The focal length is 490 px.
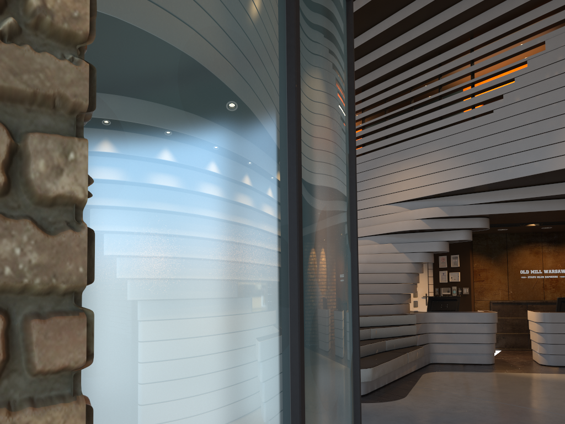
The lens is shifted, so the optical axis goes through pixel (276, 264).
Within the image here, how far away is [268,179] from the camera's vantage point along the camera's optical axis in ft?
3.60

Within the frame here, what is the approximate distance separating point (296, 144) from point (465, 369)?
7.90 m

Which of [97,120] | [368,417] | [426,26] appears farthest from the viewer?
[426,26]

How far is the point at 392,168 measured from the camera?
8.74 m

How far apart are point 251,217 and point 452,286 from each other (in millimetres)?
10779

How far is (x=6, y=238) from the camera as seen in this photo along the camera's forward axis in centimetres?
45

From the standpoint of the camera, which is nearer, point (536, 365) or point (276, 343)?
point (276, 343)

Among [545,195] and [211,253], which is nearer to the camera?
[211,253]

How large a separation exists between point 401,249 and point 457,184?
1.54 metres

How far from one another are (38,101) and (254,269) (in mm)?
611

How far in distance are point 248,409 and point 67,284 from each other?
62cm

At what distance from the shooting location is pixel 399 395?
6188 mm

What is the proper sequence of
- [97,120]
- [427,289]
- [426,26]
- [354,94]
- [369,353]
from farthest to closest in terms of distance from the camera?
[427,289]
[426,26]
[369,353]
[354,94]
[97,120]

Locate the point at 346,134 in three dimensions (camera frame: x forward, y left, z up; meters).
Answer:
(1.67, -0.24, 0.45)

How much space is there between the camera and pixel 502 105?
7.05 meters

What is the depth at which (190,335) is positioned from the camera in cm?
90

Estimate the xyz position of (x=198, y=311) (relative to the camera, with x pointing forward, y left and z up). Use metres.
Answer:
(0.92, 0.15, -0.09)

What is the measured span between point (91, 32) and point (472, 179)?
767 cm

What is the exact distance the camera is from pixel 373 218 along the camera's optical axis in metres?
9.10

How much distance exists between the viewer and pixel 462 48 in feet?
25.1

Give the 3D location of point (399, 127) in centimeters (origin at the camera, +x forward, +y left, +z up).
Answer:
(862, -218, 242)

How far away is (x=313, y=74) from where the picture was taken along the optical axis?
1.30m

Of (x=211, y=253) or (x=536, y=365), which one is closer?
(x=211, y=253)
